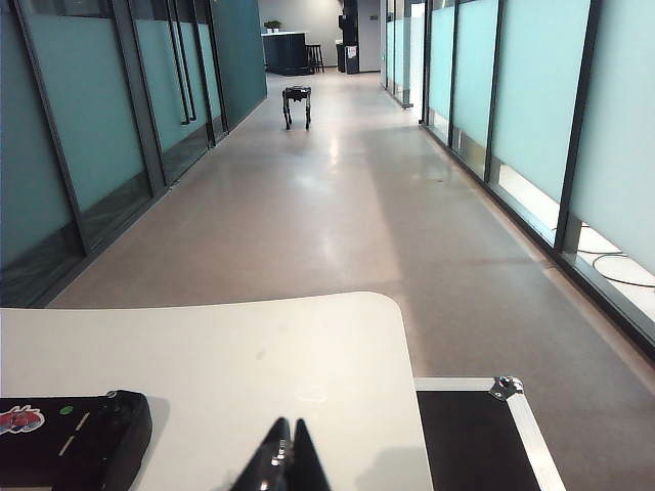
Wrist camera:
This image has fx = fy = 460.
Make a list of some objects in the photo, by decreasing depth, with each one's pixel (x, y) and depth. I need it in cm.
1. black stool: [314, 53], 732.9 cm
2. black trash bin: [340, 48], 723.9 cm
3. black trash bin: [351, 52], 723.4 cm
4. dark blue counter: [286, 54], 722.7 cm
5. green potted plant: [271, 26], 699.8 cm
6. black stool: [298, 93], 577.4 cm
7. black case: [480, 434], 61.0 cm
8. black quadruped robot: [53, 443], 37.0 cm

